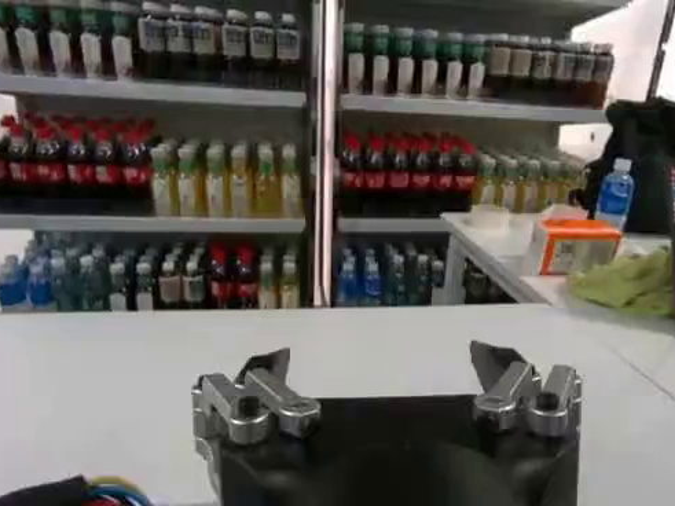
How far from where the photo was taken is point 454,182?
1391mm

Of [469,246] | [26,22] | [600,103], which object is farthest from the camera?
[600,103]

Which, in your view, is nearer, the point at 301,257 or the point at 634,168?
the point at 634,168

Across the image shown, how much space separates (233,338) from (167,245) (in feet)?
3.563

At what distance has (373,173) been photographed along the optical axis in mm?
1369

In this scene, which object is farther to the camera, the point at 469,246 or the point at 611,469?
the point at 469,246

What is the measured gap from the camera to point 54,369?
505mm

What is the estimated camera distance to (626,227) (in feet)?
3.751

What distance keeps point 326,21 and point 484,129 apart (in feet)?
2.667

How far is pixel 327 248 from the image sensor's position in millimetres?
1294

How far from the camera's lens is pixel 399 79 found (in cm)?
131.6

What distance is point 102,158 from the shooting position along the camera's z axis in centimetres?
128.7

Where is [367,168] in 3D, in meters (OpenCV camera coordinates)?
(0.093, -0.253, 1.369)

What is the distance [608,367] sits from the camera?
1.742 ft

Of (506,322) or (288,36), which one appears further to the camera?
(288,36)

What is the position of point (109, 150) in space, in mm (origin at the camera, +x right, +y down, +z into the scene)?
(-619, -278, 1289)

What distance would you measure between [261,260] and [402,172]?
0.513m

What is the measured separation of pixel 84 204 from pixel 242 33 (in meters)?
0.644

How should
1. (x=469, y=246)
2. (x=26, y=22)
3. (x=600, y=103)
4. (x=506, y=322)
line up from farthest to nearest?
(x=600, y=103) → (x=26, y=22) → (x=469, y=246) → (x=506, y=322)

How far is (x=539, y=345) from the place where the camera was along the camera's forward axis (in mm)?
578

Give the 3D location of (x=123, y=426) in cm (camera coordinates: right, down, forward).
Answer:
(-19.3, 15.7, 42.1)

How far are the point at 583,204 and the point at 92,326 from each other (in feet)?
4.009

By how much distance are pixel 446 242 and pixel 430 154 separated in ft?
1.194
